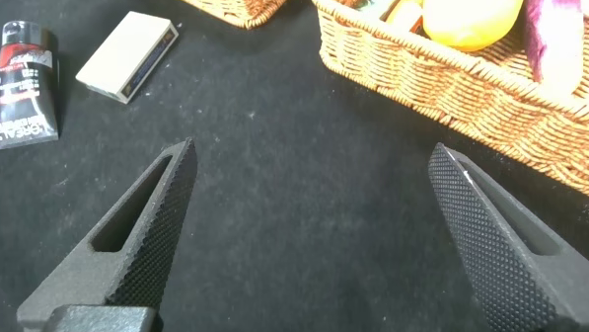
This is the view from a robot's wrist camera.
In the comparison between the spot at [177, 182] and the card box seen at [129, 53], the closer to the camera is the spot at [177, 182].
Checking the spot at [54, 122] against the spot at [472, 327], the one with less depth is the spot at [472, 327].
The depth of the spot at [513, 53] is 25.0 cm.
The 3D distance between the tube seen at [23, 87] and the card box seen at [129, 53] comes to 11.1 cm.
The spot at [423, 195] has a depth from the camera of 22.5 cm.
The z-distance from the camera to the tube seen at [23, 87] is 31.0 cm.
